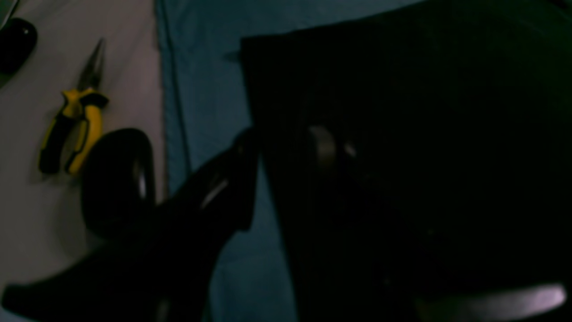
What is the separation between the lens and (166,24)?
12.20 inches

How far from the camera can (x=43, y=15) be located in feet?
1.09

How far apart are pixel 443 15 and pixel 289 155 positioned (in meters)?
0.25

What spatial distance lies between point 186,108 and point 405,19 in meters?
0.27

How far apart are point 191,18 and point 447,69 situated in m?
0.31

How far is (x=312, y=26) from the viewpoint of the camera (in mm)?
291

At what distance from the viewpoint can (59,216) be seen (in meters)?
0.25

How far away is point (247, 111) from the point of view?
0.871 ft

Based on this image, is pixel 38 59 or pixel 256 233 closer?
pixel 256 233

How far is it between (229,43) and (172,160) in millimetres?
156

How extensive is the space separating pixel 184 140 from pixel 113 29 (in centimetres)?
19.9

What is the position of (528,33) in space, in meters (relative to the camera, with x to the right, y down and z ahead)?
(0.268, -0.147, 0.268)

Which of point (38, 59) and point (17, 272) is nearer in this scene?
point (17, 272)

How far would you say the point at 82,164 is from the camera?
9.26 inches

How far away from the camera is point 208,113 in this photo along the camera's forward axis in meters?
0.27

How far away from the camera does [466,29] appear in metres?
0.28

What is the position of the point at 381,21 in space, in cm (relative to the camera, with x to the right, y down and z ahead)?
(10.7, -16.7, 28.5)

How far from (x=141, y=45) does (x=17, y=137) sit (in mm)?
182

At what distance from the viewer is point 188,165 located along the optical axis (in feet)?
0.83

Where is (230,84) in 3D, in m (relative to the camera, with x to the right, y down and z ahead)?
(-0.069, -0.090, 0.277)
